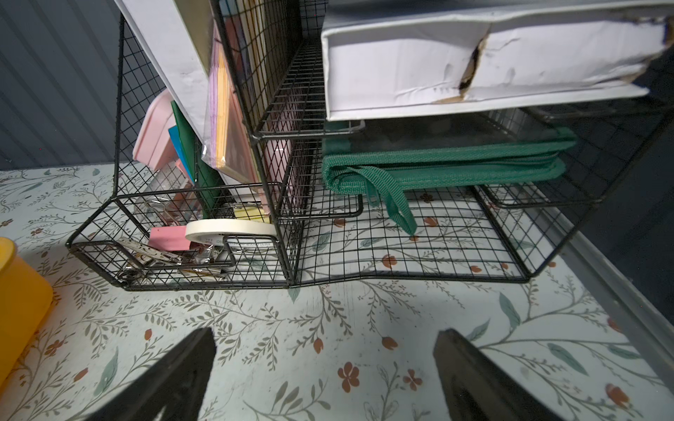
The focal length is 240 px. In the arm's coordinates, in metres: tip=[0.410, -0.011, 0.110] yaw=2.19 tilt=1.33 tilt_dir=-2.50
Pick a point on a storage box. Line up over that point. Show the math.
Storage box: pixel (415, 57)
Where the gripper would land: (340, 409)
Offset right in the picture ≈ 0.052 m
Offset up in the picture ≈ 0.102 m
Picture right, in the arm's axes = (cos(yaw), sin(yaw)) = (cos(2.19), sin(2.19)) = (-0.580, 0.814)
Picture up, in the arm's axes = (-sin(yaw), cos(yaw)) = (-0.814, -0.580)
Move = offset right × picture right + offset up × picture up = 0.052 × (-0.580, 0.814) + 0.102 × (-0.814, -0.580) = (-0.113, -0.017) m
Target = tip + move = (0.410, -0.011) + (-0.113, -0.017) = (0.297, -0.028) m
Distance to move = √((-0.113)² + (-0.017)²) = 0.114 m
Lined up to begin with (within 0.02 m)? 0.114 ≥ 0.02, so no
